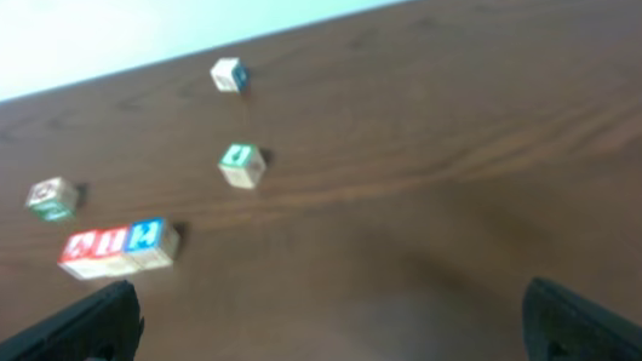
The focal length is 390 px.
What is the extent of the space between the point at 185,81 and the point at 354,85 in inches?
9.84

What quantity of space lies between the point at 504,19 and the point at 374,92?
0.197 meters

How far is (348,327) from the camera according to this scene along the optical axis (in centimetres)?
27.6

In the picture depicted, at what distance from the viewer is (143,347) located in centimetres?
30.1

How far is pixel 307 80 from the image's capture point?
0.485m

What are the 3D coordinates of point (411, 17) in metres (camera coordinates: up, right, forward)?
(0.223, 0.124, 0.529)

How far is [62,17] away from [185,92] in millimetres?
243

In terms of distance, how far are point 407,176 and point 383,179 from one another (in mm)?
22

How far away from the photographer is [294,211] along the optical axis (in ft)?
1.161

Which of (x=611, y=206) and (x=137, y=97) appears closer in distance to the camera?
(x=611, y=206)

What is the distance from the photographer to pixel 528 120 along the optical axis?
360mm

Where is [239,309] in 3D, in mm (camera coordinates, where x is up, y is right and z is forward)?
(-98, -62, 304)

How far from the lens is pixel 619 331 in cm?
6.6

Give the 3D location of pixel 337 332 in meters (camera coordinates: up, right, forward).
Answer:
(-0.105, 0.011, 0.275)

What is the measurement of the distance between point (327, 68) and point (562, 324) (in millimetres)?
448

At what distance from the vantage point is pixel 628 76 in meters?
0.368

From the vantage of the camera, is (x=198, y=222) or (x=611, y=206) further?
(x=198, y=222)

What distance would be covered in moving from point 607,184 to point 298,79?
33.9 centimetres

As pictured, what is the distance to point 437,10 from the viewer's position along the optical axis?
20.67 inches

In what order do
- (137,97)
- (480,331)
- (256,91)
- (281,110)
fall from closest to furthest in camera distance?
(480,331)
(281,110)
(256,91)
(137,97)

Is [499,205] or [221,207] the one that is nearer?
[499,205]

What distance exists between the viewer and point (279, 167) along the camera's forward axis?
1.295ft

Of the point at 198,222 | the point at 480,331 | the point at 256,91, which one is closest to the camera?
the point at 480,331
